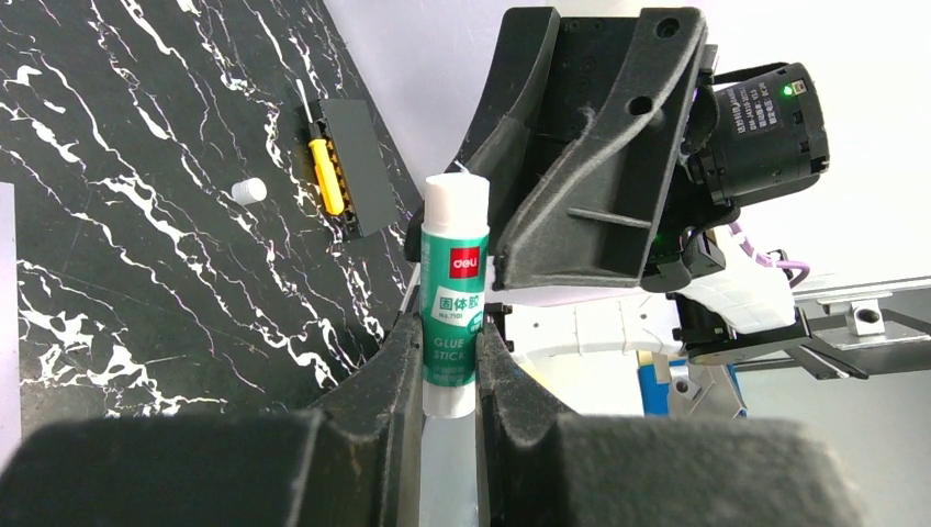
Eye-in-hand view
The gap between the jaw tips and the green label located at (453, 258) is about one inch.
